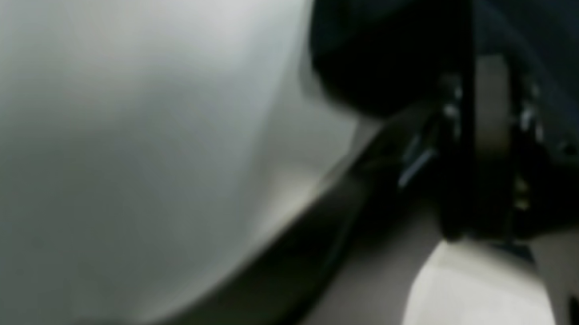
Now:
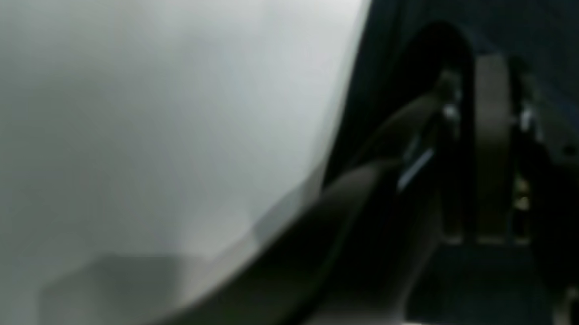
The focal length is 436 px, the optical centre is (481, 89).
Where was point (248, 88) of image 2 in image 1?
out of view
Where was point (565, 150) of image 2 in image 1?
on the gripper
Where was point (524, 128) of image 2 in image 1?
on the gripper
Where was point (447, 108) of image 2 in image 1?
on the gripper
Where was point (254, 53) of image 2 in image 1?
out of view
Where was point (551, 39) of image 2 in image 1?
out of view
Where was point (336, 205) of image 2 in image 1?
on the gripper
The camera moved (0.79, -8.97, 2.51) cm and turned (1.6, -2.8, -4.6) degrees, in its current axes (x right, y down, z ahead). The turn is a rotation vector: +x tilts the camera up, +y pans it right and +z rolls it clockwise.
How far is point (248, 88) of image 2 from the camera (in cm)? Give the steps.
Match in image 1: out of view, so can't triangulate
Estimated depth ≈ 16.6 cm
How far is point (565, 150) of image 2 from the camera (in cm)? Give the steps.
Match in image 1: it moves with the camera, so can't triangulate
Estimated depth ≈ 8.7 cm
